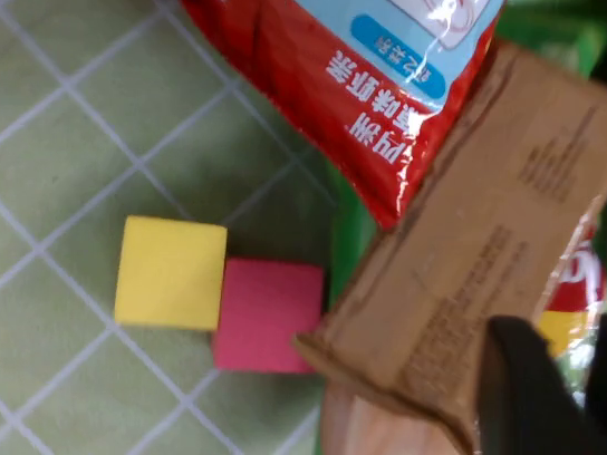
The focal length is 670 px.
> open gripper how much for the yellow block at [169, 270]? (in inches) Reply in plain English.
The estimated width of the yellow block at [169, 270] is 1.4 in.
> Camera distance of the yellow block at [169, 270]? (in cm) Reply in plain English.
From where the picture was taken, the yellow block at [169, 270] is about 23.1 cm away.
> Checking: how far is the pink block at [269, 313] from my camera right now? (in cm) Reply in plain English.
The estimated depth of the pink block at [269, 313] from the camera is 23.6 cm.
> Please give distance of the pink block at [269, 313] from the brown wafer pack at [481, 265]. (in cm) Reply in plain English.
The distance of the pink block at [269, 313] from the brown wafer pack at [481, 265] is about 7.6 cm.
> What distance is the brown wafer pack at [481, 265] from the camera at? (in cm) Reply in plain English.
The brown wafer pack at [481, 265] is at a depth of 20.2 cm.
